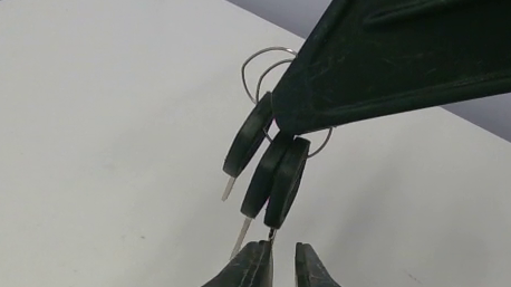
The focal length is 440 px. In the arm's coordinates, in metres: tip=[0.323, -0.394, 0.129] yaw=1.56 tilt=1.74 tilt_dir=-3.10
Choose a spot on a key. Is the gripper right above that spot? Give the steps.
Key: at (252, 132)
Where the gripper would land: (282, 248)
Error right in the picture ≈ -0.019 m
Error up in the picture ≈ 0.009 m
Picture right, in the arm's axes = (cos(yaw), sin(yaw)) = (cos(1.56), sin(1.56)) = (0.011, 1.000)
Picture up, in the arm's axes = (-sin(yaw), cos(yaw)) = (-1.000, 0.011)
Move = error right × picture right + error up × picture up = -0.019 × (0.011, 1.000) + 0.009 × (-1.000, 0.011) = (-0.009, -0.019) m
Target = tip + move = (0.323, -0.394) + (-0.009, -0.019) = (0.314, -0.413) m
Distance to move = √((-0.009)² + (-0.019)²) = 0.021 m
Lined up (within 0.02 m)? 0.021 ≥ 0.02, so no
